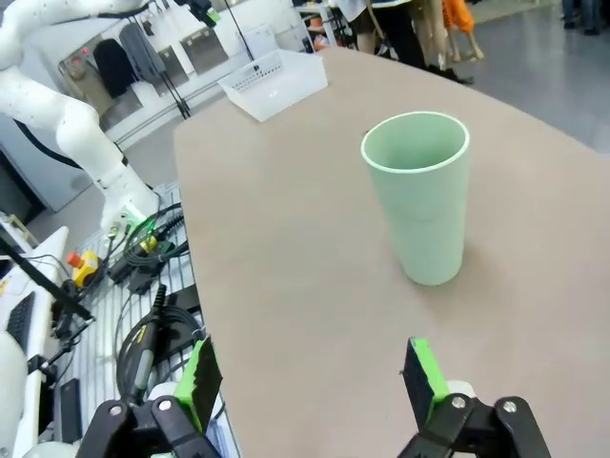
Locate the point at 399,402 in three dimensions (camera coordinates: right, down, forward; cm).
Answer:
(8.2, 14.2, 27.7)

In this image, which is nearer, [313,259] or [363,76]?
[313,259]

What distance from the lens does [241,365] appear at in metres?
0.356

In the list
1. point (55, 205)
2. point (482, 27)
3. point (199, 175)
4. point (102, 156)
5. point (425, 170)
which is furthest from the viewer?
point (55, 205)

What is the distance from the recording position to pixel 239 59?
3.468 m

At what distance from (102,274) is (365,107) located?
0.752 m

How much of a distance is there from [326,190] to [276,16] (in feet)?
12.619

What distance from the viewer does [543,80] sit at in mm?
1967

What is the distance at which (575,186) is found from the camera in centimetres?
34.7

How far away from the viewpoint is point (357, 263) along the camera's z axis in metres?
0.396

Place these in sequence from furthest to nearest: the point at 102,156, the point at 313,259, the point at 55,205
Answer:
the point at 55,205 > the point at 102,156 > the point at 313,259

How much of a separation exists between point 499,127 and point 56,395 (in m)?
1.029

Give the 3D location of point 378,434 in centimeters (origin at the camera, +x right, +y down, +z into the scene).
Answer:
(6.3, 16.7, 26.4)

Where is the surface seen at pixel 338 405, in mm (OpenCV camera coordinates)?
(30, 151, 294)

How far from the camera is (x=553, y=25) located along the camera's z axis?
260.3cm

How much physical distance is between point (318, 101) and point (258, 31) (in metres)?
3.324

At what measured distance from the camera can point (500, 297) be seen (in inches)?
12.00

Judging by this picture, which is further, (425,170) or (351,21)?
(351,21)

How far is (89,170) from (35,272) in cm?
34.5

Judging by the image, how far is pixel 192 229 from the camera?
1.840ft

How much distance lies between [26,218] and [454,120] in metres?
5.347

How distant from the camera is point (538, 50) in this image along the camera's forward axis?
2.300 m

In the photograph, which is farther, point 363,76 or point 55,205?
point 55,205
